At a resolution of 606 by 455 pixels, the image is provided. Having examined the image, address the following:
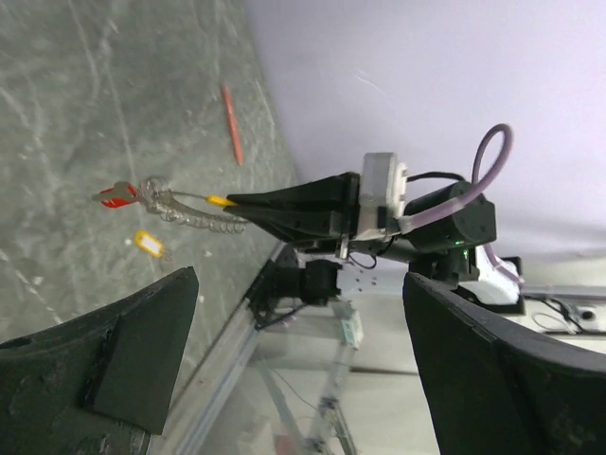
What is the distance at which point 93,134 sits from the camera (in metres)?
0.423

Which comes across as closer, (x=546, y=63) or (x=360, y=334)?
(x=546, y=63)

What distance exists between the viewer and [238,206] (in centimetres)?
36.5

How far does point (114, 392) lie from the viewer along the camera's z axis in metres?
0.093

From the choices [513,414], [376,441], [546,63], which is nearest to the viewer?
[513,414]

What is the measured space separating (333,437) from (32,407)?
1118mm

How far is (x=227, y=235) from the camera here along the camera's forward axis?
0.643 meters

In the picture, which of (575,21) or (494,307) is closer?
(494,307)

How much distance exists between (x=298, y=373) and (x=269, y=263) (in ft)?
1.625

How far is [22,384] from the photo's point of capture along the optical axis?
64mm

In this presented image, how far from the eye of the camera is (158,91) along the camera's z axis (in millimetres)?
515

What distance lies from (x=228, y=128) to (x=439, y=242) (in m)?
0.453

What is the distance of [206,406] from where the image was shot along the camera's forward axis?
1.881 feet

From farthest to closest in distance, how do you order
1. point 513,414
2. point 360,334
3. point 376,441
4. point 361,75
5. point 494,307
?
point 376,441 → point 360,334 → point 361,75 → point 494,307 → point 513,414

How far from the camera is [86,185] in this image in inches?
16.25

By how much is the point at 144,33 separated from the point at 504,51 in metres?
0.600

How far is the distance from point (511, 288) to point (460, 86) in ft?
1.329

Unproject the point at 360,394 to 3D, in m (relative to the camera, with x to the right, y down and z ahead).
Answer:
(0.267, 0.761, 1.707)

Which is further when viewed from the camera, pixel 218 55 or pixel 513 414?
pixel 218 55

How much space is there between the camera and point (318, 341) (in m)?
1.182

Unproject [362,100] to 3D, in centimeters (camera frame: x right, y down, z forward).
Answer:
(12.7, -27.7, 78.9)

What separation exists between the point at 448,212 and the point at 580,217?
664mm

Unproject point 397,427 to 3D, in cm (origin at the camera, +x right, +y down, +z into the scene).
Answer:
(46.2, 96.4, 179.5)
